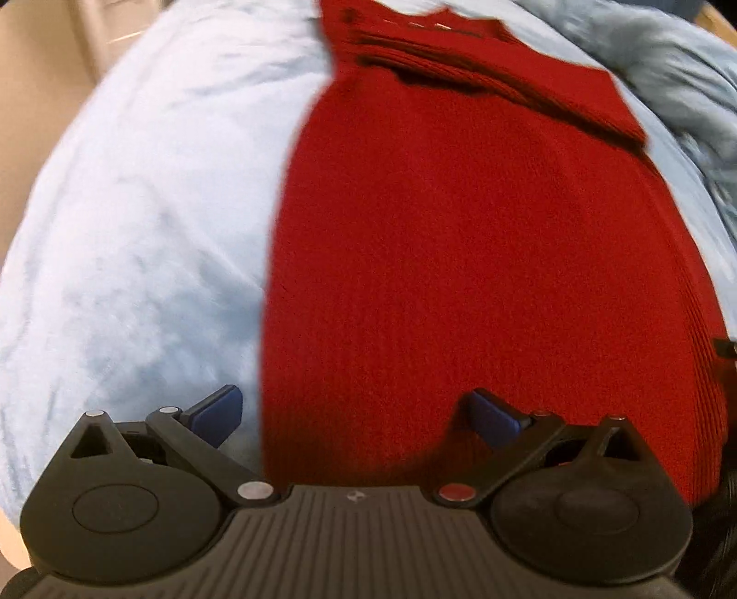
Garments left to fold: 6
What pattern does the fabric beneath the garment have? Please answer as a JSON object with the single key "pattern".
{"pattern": "mottled"}
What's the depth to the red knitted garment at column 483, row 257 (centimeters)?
18.8 cm
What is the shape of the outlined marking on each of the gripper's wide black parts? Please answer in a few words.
Rounded, roughly oval
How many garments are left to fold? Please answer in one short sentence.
There are 6 garments left to fold.
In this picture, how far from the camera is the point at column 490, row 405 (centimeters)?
11.8 cm
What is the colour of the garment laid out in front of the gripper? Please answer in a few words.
Deep red
